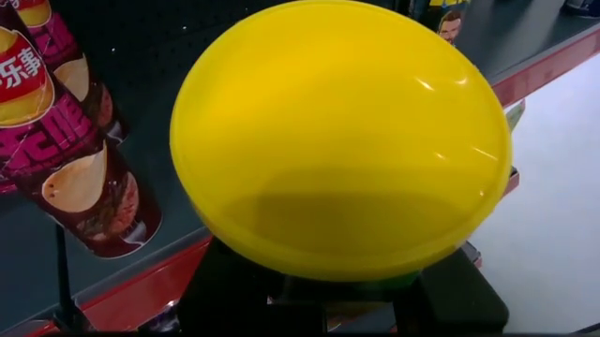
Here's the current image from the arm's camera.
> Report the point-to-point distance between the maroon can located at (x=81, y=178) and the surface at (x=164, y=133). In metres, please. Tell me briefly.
Estimated: 0.181 m.
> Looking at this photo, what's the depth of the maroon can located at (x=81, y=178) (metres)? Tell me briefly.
Maybe 0.192 m.
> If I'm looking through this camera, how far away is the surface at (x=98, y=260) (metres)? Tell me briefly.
Somewhere near 0.251 m.
